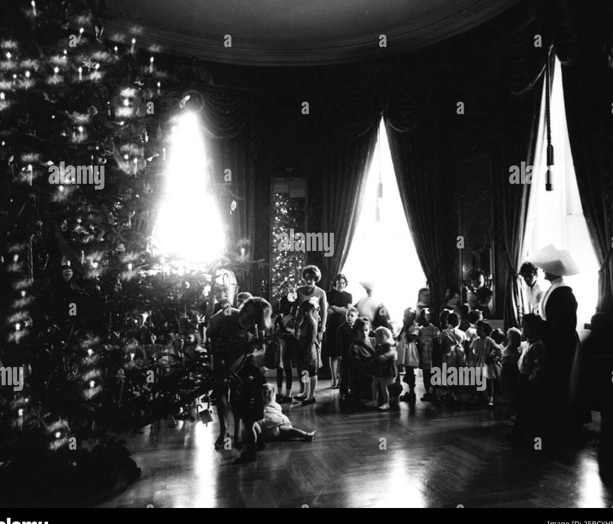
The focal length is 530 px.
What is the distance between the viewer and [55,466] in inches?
130

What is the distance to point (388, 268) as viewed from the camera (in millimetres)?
7938

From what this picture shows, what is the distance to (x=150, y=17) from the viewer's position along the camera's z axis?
7.15 metres

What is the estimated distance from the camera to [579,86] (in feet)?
17.1

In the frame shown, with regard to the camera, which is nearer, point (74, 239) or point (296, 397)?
point (74, 239)

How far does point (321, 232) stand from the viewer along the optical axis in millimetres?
8044

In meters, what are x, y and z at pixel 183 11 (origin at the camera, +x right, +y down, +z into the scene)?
(-1.62, -3.32, 6.99)

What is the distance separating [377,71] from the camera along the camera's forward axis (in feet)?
24.8

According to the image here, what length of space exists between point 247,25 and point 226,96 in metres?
1.01

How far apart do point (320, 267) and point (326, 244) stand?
0.35 metres

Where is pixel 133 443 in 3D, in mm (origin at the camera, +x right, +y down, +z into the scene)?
(-1381, 1449, 4184)

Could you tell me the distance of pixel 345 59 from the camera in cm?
800

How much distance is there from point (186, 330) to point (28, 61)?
6.15 ft

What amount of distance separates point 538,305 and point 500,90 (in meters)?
2.83

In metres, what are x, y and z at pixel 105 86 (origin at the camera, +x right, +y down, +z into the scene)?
(-1.27, -1.11, 3.35)

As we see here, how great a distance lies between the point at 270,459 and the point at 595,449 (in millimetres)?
2413

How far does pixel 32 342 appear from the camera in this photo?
3179mm

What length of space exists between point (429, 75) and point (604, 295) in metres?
3.82

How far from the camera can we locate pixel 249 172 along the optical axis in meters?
8.02

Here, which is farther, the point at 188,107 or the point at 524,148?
the point at 188,107

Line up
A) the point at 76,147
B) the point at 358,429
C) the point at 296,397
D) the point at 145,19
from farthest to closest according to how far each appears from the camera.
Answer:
the point at 145,19 > the point at 296,397 > the point at 358,429 > the point at 76,147

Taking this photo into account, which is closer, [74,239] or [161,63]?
[74,239]

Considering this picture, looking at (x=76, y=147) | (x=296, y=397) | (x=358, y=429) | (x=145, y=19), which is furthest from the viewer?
(x=145, y=19)
